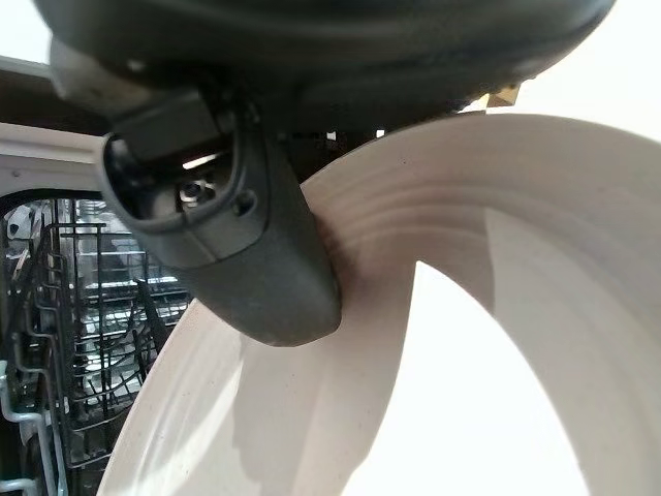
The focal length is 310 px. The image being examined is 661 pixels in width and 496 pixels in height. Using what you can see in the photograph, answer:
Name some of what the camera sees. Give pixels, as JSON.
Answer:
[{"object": "white plate", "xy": [496, 341]}]

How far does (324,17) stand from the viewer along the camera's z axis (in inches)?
2.42

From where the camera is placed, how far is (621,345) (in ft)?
0.286

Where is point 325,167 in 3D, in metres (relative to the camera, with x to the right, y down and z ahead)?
(-0.001, -0.030, 0.103)

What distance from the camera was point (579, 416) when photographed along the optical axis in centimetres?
9.1

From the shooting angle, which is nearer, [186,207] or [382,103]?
[186,207]

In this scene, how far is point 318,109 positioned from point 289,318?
63 millimetres

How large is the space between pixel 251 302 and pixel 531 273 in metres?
0.089

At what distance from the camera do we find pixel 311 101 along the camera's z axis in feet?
0.280

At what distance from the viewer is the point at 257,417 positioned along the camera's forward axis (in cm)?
11.3

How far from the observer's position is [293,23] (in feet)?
0.204

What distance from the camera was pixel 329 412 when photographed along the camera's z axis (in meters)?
0.130

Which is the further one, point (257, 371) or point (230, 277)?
point (257, 371)

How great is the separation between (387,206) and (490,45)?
4.9 centimetres

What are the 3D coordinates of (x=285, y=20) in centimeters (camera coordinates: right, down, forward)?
(-0.9, -4.7, 6.1)

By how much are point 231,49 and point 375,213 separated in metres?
0.063

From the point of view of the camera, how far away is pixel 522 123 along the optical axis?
6.4 centimetres

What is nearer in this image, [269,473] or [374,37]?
[374,37]
